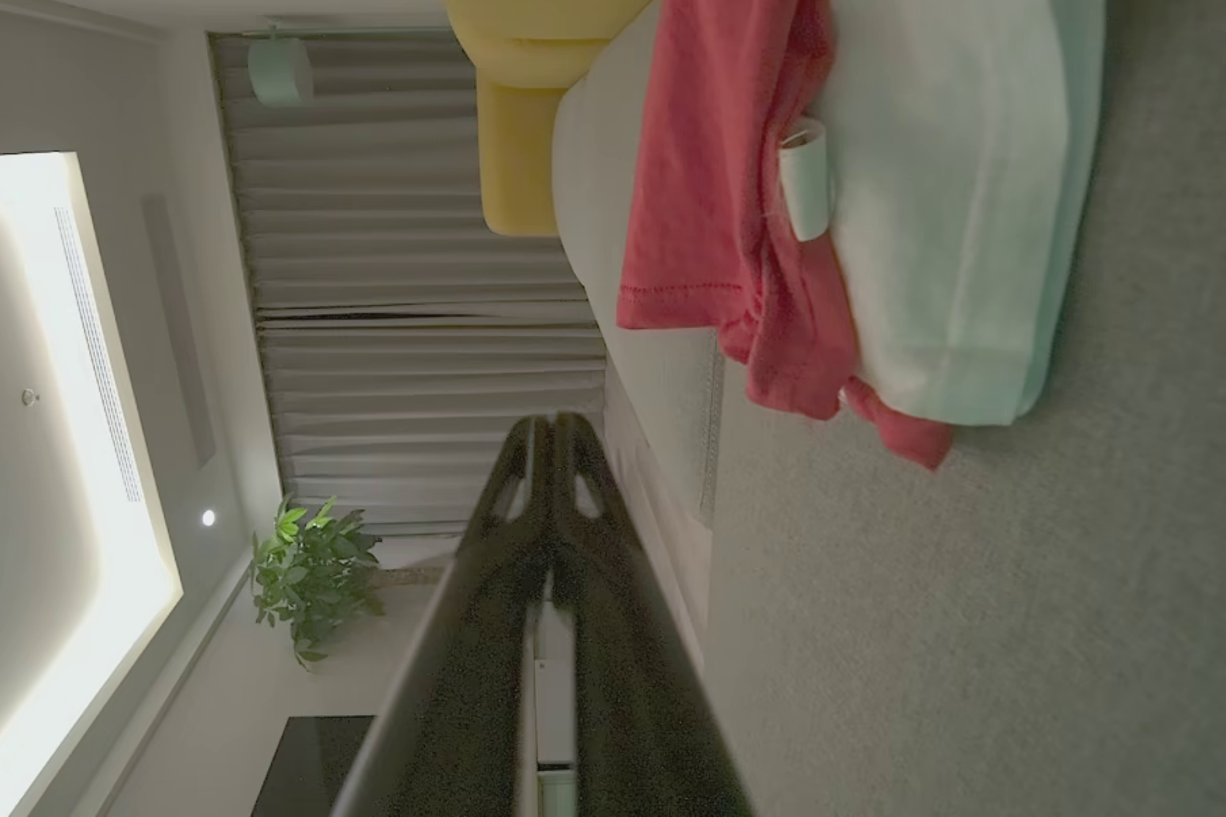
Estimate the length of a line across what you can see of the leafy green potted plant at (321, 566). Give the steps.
Actual span ≈ 70.7 cm
Endpoints: (257, 615), (366, 533)
Span in the image = √((366 - 257)² + (615 - 533)²) = 136 px
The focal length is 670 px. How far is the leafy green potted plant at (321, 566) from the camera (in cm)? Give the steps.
Depth = focal length × actual span / span in the image = 670 × 70.7 / 136 = 348.3 cm
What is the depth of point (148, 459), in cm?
303.1
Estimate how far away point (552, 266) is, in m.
3.711
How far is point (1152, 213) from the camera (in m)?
0.123
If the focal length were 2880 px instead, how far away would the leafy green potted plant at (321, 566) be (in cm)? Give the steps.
Depth = focal length × actual span / span in the image = 2880 × 70.7 / 136 = 1497.2 cm
